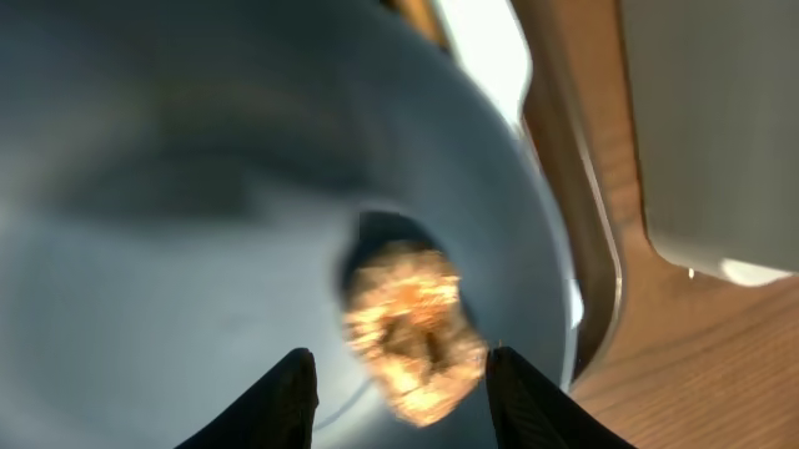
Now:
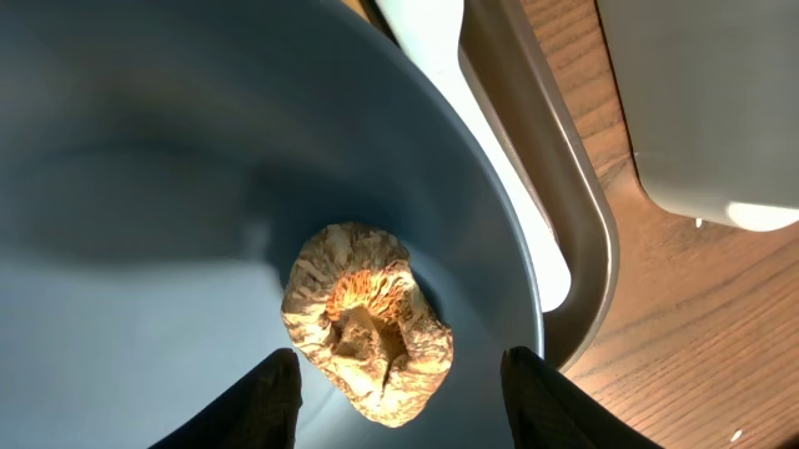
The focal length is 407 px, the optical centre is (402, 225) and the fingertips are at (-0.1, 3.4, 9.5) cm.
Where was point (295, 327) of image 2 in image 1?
[353, 326]
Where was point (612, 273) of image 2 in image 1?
[619, 307]
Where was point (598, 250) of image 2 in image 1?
[609, 287]
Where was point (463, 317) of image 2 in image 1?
[498, 333]
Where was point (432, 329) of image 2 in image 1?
[469, 341]
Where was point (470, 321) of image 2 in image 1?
[503, 336]
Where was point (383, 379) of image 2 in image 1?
[423, 380]
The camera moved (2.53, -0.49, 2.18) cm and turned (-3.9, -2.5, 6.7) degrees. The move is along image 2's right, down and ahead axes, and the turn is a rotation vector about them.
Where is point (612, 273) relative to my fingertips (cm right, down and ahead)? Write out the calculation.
Same point in image 1: (619, 307)
Lens distortion: small
With the camera's turn undone = (619, 307) rotated by (3.9, 2.5, -6.7) degrees = (647, 253)
Parallax in x = 647 − 612 = 35 px
Pixels from centre = 647 − 402 = 245 px
Depth = (focal length × move right − pixels from centre × move ahead) / parallax = (407 × 2.53 − 245 × 2.18) / 35 = (1029.71 − 534.1) / 35 = 495.61 / 35 = 14.2 cm
Right of the camera = (x − centre x) × depth / focal length = (612 − 402) × 14.2 / 407 = 7.3 cm
Down from the camera = (y − centre y) × depth / focal length = (273 − 225) × 14.2 / 407 = 1.7 cm
From the fingertips = (right, down, depth) − fingertips = (7.3, 1.7, 14.2) − (-0.1, 3.4, 9.5) = (7.4, -1.7, 4.7) cm
Between the fingers? no
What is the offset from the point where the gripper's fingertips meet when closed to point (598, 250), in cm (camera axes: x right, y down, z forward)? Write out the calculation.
Same point in image 1: (609, 287)
Lens distortion: small
With the camera's turn undone = (609, 287) rotated by (3.9, 2.5, -6.7) degrees = (635, 234)
Parallax in x = 635 − 598 = 37 px
Pixels from centre = 635 − 402 = 233 px
Depth = (focal length × move right − pixels from centre × move ahead) / parallax = (407 × 2.53 − 233 × 2.18) / 37 = (1029.71 − 507.94) / 37 = 521.77 / 37 = 14.1 cm
Right of the camera = (x − centre x) × depth / focal length = (598 − 402) × 14.1 / 407 = 6.8 cm
Down from the camera = (y − centre y) × depth / focal length = (250 − 225) × 14.1 / 407 = 0.9 cm
From the fingertips = (right, down, depth) − fingertips = (6.8, 0.9, 14.1) − (-0.1, 3.4, 9.5) = (6.9, -2.5, 4.6) cm
Between the fingers? no
